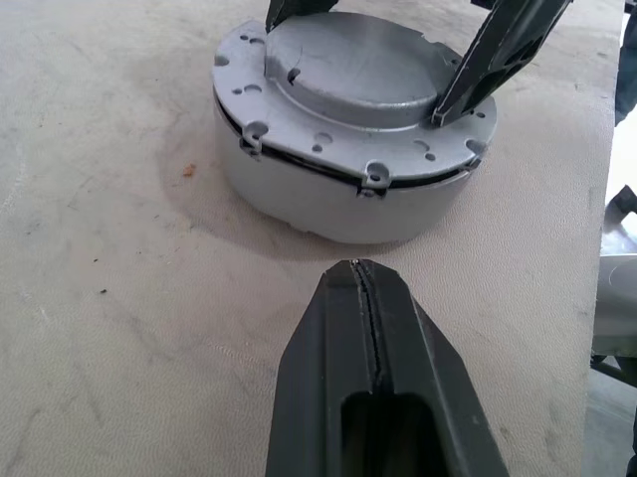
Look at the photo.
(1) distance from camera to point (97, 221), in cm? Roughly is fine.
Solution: 13 cm
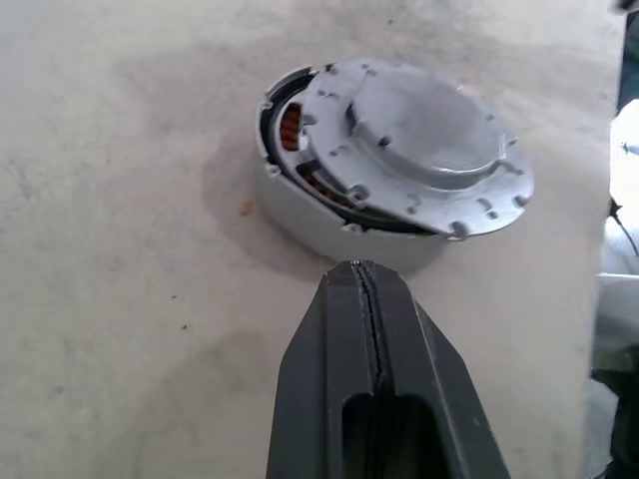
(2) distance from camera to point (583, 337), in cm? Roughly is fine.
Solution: 16 cm
